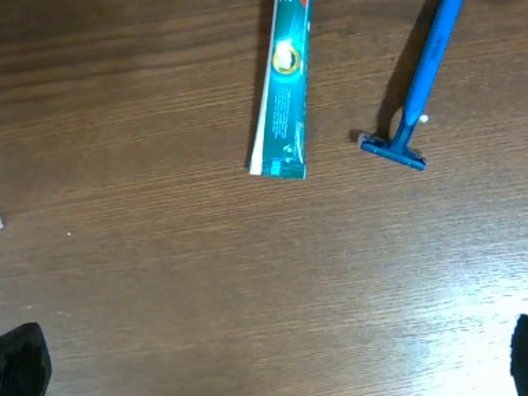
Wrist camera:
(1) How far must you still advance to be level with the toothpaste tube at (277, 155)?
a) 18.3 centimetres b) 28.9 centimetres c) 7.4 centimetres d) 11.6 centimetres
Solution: a
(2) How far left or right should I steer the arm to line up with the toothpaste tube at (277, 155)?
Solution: 0.7 centimetres to the right.
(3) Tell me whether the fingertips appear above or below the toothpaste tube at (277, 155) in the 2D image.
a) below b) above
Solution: a
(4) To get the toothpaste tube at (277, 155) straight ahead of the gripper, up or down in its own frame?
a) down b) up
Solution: a
